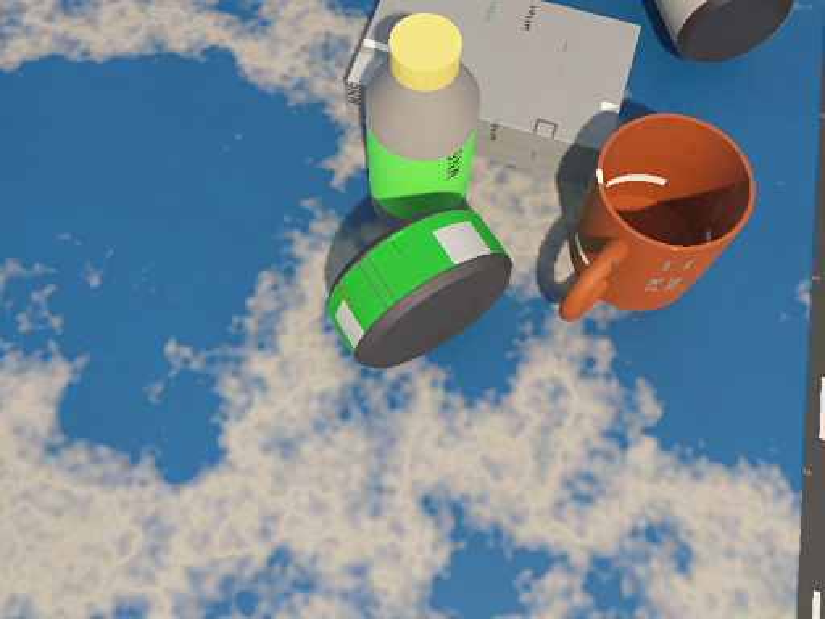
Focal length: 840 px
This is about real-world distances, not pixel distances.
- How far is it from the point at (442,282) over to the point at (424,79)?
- roughly 8.4cm
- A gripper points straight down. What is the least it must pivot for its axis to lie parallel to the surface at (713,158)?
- roughly 0°
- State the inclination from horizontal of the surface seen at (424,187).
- roughly 90°
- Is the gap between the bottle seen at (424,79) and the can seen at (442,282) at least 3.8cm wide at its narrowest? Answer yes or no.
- no
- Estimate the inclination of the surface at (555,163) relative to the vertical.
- roughly 0°
